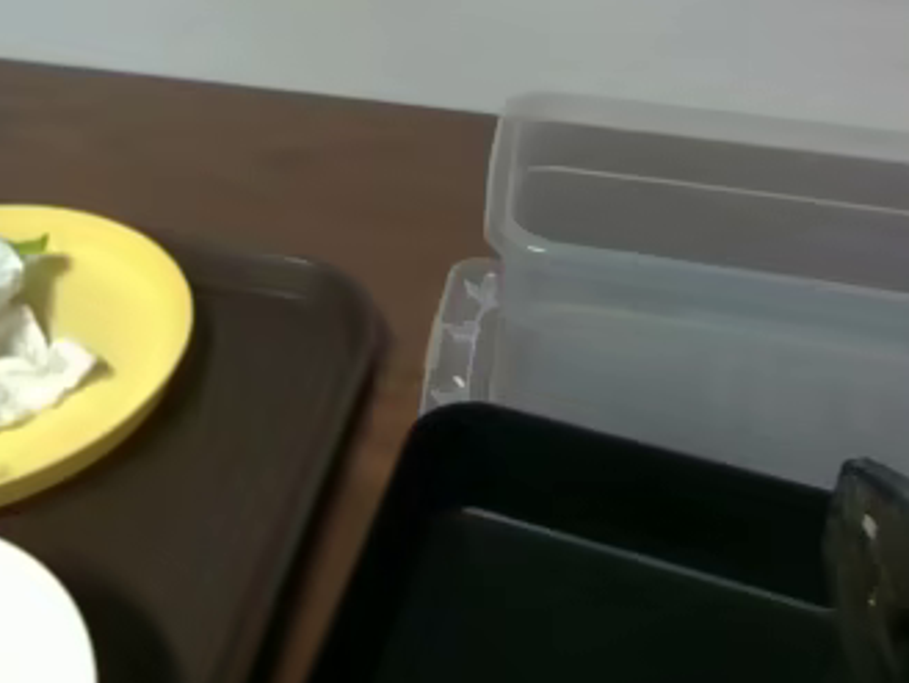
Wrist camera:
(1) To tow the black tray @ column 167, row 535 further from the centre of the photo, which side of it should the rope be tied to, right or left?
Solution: left
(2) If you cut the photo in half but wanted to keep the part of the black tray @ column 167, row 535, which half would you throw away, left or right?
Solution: right
